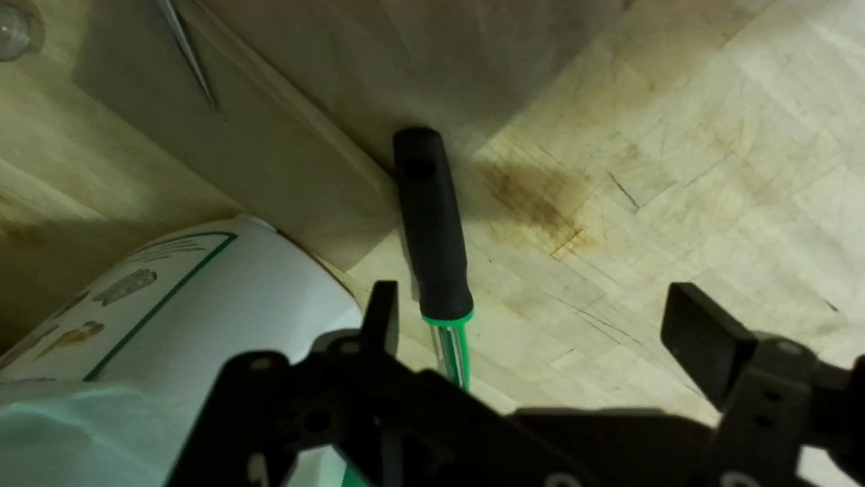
width across the dark handle at (424, 184):
3cm.
